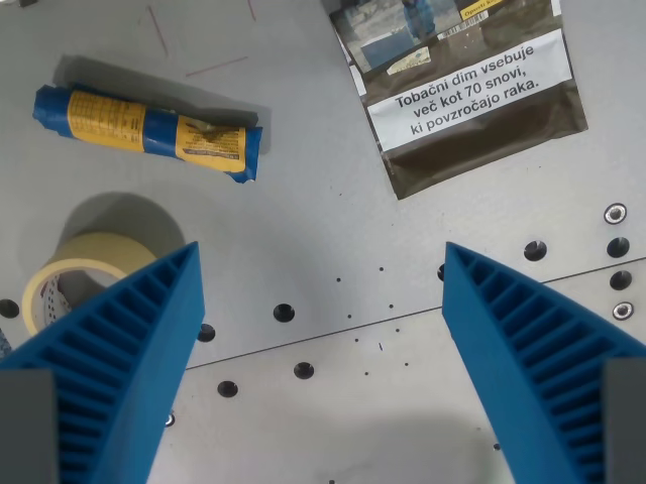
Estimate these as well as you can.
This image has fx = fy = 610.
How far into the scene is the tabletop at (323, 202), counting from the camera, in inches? 18.6 in
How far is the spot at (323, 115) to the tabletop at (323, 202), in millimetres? 67 mm
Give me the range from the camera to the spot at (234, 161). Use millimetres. 425 mm
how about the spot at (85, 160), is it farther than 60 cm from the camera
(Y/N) N
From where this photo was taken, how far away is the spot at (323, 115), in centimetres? 44.4 cm
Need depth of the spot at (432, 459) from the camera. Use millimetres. 580 mm
